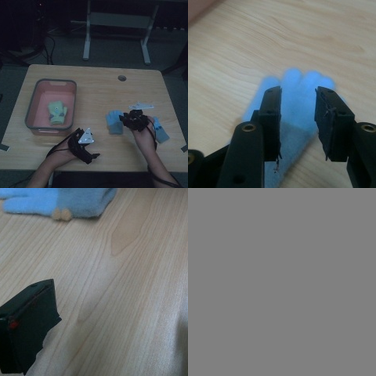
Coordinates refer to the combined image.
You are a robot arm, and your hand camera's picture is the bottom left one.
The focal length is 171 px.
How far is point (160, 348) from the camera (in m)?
0.10
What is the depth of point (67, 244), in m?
0.15
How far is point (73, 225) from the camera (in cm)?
15.8
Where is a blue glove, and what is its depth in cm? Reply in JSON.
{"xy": [57, 201], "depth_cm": 15.8}
